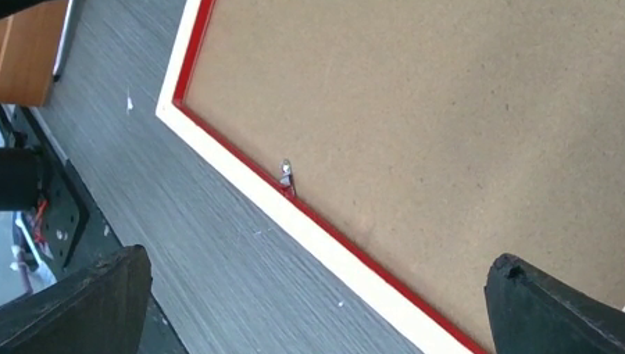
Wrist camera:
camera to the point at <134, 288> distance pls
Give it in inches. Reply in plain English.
The range from the camera to the point at <134, 288> is 5.5 inches.
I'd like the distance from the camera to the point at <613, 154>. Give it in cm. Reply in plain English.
The camera is separated from the point at <613, 154> by 21.6 centimeters.
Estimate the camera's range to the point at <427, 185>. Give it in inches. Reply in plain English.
From the viewpoint of this photo, the point at <427, 185> is 10.7 inches away.
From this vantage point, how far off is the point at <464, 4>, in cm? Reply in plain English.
The point at <464, 4> lies at roughly 26.2 centimeters from the camera.
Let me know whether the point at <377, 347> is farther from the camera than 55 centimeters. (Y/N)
N
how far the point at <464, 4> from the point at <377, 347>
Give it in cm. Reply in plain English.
From the point at <464, 4> to the point at <377, 347> it is 17.1 centimeters.
